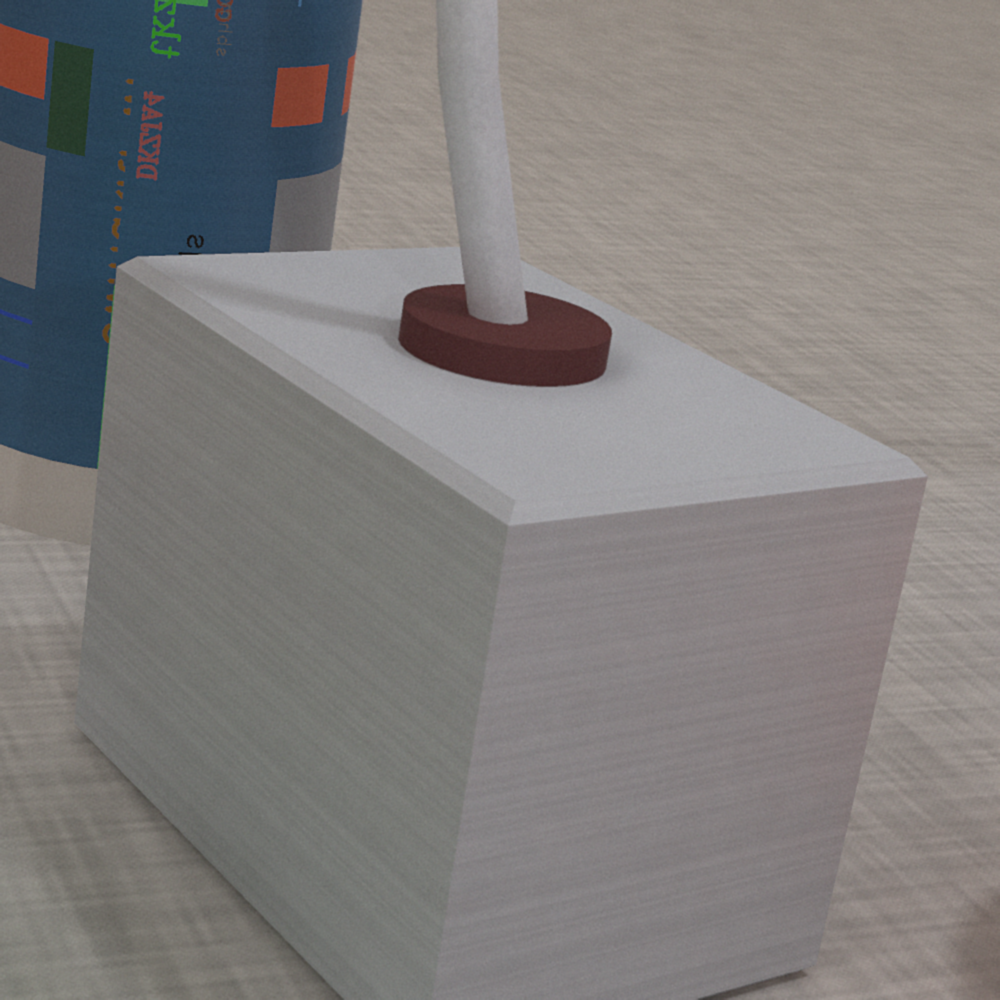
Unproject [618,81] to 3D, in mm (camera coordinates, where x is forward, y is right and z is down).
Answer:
(956, 49, -174)

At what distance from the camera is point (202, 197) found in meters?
0.399

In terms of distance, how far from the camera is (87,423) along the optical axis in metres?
0.411

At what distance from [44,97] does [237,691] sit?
0.446 feet

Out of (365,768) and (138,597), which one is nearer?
(365,768)

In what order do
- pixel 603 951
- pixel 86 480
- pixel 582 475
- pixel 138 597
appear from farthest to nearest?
pixel 86 480, pixel 138 597, pixel 603 951, pixel 582 475

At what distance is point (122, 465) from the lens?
12.95 inches

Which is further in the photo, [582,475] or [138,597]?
[138,597]

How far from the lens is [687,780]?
286 mm

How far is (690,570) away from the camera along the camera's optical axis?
0.272m

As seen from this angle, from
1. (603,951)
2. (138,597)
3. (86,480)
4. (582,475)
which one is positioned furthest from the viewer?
(86,480)

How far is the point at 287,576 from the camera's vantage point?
293mm

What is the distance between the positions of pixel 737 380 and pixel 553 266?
350 mm

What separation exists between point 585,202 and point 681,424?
458 millimetres

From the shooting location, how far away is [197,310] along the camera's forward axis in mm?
308

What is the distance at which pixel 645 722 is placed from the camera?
278 mm

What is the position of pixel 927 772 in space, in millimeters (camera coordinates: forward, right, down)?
(383, 71, 45)

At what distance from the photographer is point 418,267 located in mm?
341

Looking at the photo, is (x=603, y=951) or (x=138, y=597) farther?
(x=138, y=597)

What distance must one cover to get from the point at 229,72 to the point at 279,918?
0.516 ft

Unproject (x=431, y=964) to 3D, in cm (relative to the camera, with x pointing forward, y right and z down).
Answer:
(27.4, -0.8, 5.5)

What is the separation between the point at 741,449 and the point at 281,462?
0.191ft

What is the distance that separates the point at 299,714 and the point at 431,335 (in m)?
0.052
